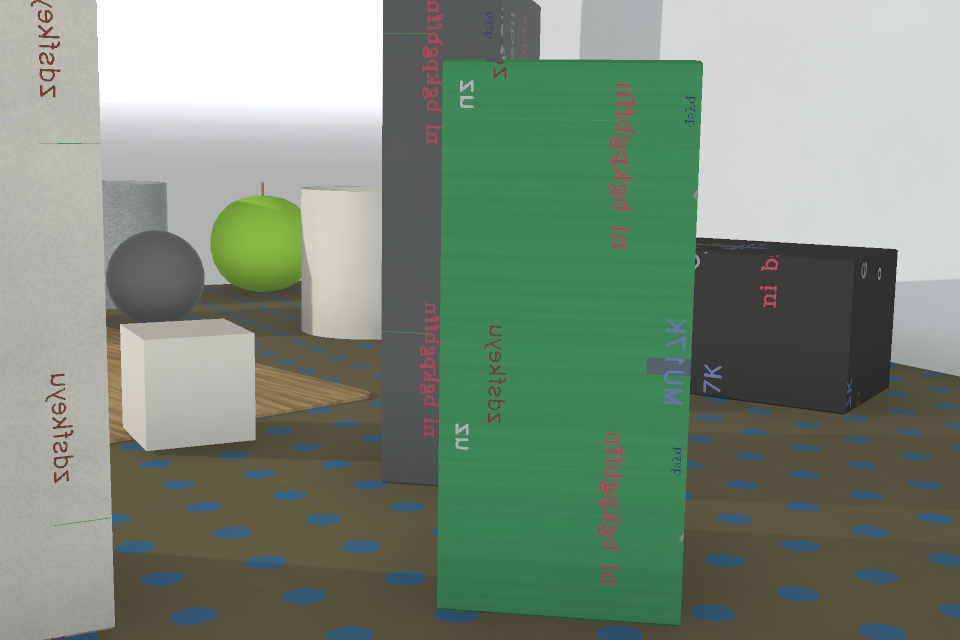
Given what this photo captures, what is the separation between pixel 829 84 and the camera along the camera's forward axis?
28.60 inches

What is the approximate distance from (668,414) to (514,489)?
43 mm

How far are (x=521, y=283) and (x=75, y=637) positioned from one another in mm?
139

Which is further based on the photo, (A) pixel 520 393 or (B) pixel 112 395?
(B) pixel 112 395

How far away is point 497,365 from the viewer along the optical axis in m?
0.307

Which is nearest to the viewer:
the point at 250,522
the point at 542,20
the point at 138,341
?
the point at 250,522

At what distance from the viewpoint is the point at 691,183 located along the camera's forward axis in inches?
11.58

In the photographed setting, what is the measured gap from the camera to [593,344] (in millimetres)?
303

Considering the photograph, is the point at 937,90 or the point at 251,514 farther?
the point at 937,90

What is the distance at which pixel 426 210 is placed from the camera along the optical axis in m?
0.419

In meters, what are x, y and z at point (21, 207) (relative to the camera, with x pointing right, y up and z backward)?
(-0.105, 0.026, -0.279)

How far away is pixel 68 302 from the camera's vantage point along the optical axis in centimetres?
28.7

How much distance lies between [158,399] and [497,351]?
0.682ft

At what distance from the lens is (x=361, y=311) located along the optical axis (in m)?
0.745

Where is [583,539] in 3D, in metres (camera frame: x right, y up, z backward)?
(0.026, -0.056, -0.311)

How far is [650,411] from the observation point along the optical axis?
0.996ft

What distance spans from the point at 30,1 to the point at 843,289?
1.272ft
